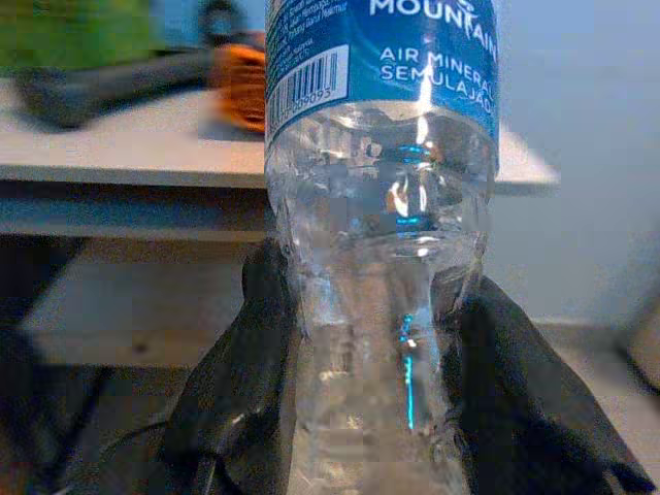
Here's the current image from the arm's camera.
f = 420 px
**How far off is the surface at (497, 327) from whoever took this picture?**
7.0 cm.

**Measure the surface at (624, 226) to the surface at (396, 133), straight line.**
99.7 cm.

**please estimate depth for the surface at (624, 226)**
87.4 cm.

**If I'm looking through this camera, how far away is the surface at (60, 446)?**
82.9 cm.

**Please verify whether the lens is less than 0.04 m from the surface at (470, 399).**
No.

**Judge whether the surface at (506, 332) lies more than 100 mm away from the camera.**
No.

